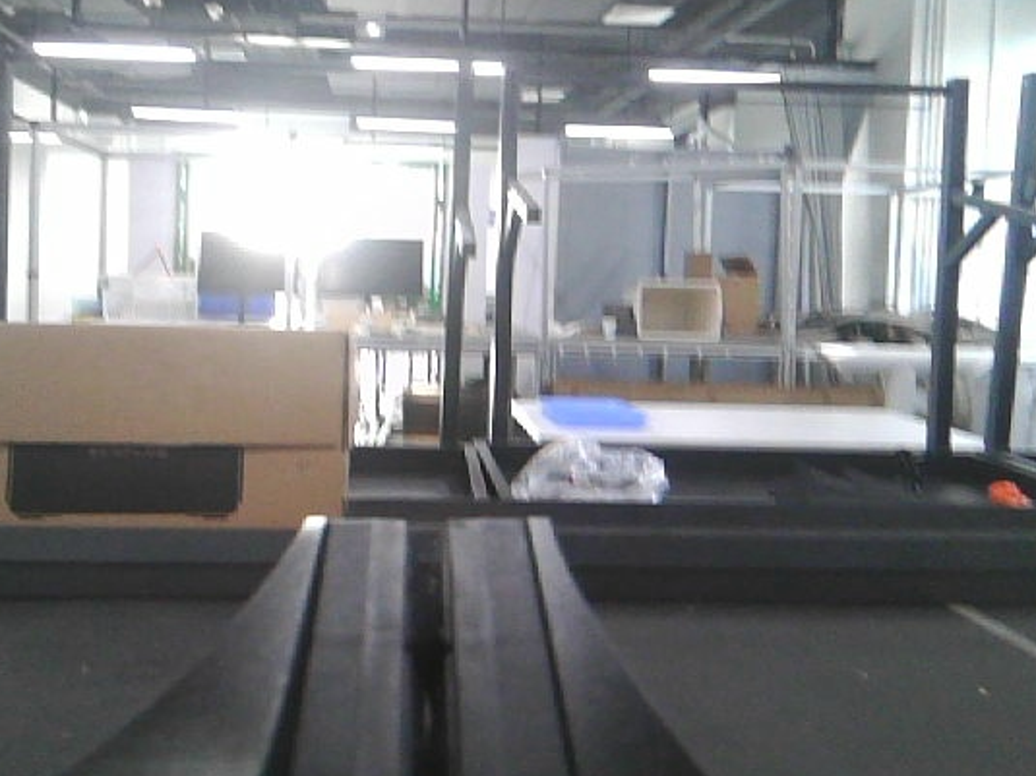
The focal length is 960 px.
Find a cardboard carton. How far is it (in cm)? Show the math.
Location: (124, 447)
Edge pixels: (126, 523), (127, 326)
Span in the image = √((127 − 126)² + (523 − 326)²) = 197 px
True span ≈ 22.7 cm
Distance from the camera = focal length × true span / span in the image = 960 × 22.7 / 197 = 110.6 cm
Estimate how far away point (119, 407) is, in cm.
108.2
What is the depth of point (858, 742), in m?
0.760
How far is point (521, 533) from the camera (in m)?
0.106
